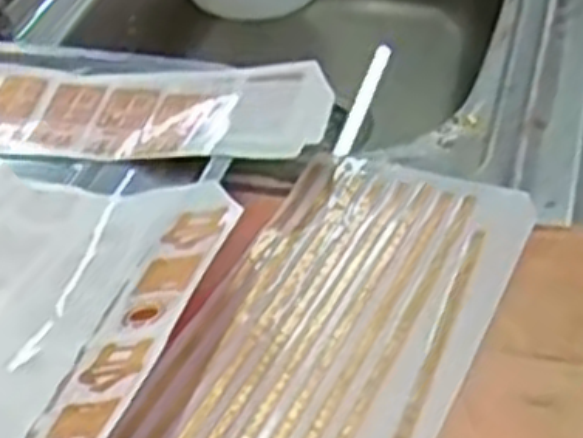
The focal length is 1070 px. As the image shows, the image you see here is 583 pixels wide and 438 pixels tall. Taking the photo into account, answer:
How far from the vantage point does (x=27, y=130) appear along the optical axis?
0.634 meters

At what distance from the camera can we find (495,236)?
54.0 centimetres

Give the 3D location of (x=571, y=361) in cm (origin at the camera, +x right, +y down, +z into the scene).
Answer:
(11.8, 6.1, 47.2)

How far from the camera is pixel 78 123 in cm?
63.0

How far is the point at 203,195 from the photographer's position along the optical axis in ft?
1.769

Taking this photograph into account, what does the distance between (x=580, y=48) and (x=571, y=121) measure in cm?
7.6

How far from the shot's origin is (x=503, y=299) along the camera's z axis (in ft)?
1.704

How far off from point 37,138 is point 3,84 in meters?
0.056

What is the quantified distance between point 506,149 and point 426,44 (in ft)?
1.192

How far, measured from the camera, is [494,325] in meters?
0.504

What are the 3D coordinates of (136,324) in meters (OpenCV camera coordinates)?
(-0.068, 0.046, 0.466)

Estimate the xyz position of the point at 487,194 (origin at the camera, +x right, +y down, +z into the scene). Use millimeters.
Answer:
(100, -12, 567)

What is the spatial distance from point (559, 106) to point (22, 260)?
308mm

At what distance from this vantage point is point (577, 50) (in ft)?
2.166

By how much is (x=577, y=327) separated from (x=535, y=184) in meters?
0.106

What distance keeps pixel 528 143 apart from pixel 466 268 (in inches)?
4.24

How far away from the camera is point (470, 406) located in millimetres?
458

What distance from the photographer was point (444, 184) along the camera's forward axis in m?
0.577
